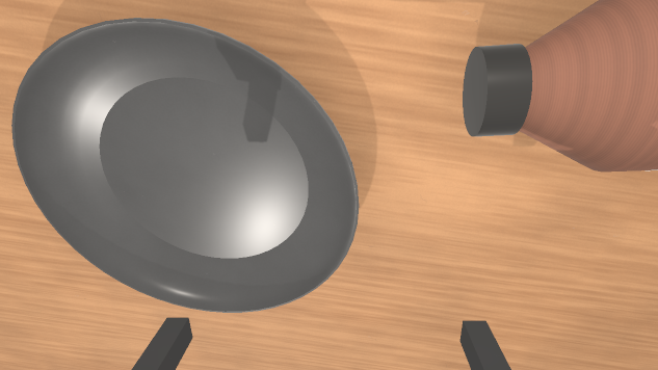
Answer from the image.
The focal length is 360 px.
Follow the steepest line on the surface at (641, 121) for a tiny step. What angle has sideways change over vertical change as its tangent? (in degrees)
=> 60
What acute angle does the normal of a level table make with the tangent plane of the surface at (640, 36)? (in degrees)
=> 37
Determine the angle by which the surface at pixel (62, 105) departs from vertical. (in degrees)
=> 59
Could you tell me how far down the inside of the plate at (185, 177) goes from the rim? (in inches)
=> 0.8
